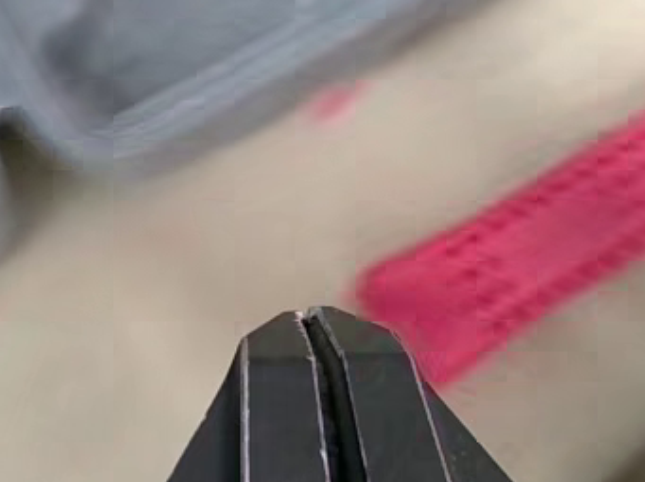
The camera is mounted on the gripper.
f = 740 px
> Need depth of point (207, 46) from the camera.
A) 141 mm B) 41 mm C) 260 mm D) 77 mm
A
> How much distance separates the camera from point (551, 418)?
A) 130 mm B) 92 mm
A
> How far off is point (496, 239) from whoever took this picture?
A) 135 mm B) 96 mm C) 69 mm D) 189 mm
A
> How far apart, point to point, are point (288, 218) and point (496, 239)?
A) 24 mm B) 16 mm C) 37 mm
C
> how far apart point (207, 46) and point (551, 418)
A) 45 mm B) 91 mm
B
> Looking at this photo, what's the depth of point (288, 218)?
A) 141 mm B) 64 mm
A
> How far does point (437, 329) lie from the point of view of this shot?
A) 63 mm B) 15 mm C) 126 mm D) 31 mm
C
